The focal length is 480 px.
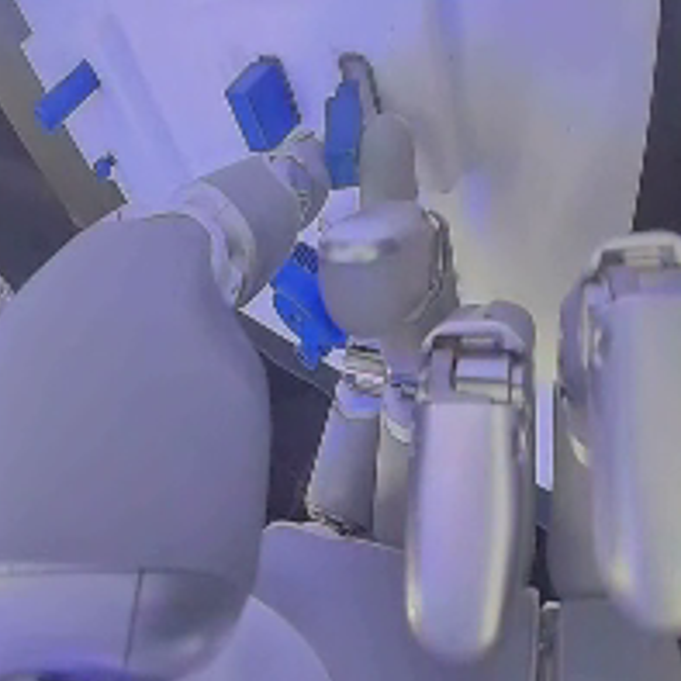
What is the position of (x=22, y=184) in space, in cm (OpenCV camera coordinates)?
(-75.9, -28.3, 93.1)

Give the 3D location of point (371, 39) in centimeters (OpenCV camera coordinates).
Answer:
(0.9, -6.3, 11.4)

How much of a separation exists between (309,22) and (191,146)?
13.1 cm

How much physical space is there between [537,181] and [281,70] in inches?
3.30

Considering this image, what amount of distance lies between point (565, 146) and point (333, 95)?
69mm

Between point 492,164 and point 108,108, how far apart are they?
0.223 meters

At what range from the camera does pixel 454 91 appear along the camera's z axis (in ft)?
0.385

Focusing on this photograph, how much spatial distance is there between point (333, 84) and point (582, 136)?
0.072 meters

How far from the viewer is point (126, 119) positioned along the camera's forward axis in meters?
0.235

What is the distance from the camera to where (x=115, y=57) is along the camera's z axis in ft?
0.666

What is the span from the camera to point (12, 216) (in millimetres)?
932

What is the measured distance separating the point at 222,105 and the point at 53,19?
0.161 metres

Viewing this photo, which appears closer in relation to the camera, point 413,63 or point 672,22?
point 672,22

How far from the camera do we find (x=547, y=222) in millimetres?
129

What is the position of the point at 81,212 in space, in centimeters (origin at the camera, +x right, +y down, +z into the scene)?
(-35.4, -13.5, 56.8)

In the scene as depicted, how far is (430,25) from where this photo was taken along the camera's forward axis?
0.336 feet

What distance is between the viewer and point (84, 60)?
21.5cm

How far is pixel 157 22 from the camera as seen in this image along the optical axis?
0.574 ft

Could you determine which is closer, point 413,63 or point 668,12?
point 668,12

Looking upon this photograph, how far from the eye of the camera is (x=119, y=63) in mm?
206
